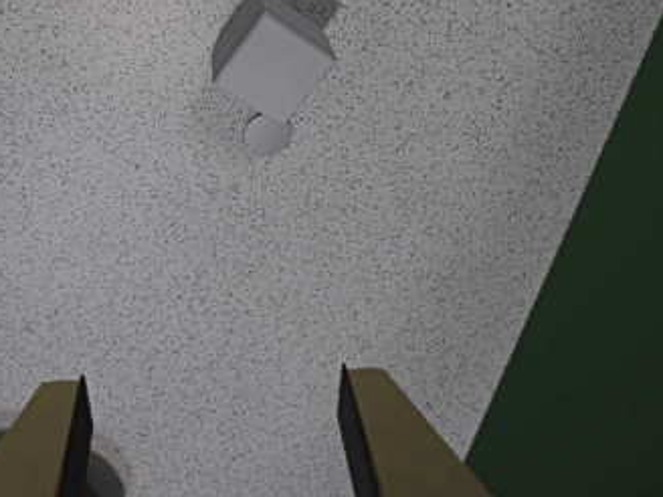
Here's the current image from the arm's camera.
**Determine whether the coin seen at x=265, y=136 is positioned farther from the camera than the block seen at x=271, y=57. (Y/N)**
Y

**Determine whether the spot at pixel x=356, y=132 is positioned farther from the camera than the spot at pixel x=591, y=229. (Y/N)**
N

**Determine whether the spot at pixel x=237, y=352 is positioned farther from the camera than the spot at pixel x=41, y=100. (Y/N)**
Y

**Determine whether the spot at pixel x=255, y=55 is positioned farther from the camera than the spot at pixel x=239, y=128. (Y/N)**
N

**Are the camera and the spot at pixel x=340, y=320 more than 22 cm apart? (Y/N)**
Y

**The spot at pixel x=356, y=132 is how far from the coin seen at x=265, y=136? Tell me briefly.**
Estimated: 4.5 cm.

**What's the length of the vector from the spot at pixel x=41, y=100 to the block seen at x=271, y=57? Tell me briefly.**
Roughly 11.6 cm in a straight line.

